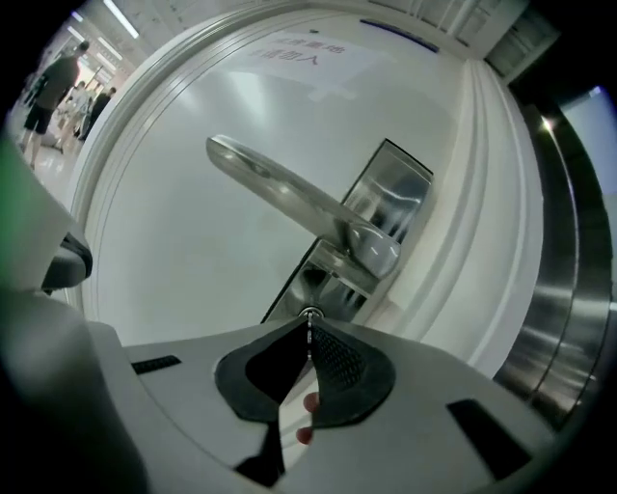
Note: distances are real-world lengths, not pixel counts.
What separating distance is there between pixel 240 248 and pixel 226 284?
0.135ft

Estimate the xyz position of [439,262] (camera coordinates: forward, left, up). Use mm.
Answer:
(99, -110, -15)

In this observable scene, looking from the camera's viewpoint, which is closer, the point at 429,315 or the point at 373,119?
the point at 429,315

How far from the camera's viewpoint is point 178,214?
14.2 centimetres

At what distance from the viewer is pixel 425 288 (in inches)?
3.90

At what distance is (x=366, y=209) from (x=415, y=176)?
2.78 inches

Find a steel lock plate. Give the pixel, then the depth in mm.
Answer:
(390, 198), 125 mm

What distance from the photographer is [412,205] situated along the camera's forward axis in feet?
0.403

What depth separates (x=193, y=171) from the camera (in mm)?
143

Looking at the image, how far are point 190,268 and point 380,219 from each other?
0.682 feet

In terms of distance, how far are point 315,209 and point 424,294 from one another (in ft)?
0.372

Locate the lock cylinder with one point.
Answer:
(309,314)

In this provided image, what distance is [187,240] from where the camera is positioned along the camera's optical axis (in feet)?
0.459

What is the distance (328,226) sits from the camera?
0.067 meters

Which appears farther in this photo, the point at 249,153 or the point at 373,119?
the point at 373,119

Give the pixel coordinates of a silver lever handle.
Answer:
(290, 194)

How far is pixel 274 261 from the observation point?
0.134 meters

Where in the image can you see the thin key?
(309, 333)

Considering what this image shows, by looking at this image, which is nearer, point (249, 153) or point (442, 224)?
point (249, 153)

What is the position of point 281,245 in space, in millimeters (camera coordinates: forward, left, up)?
(134, 27, 0)

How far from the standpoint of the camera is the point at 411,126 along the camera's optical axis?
131mm
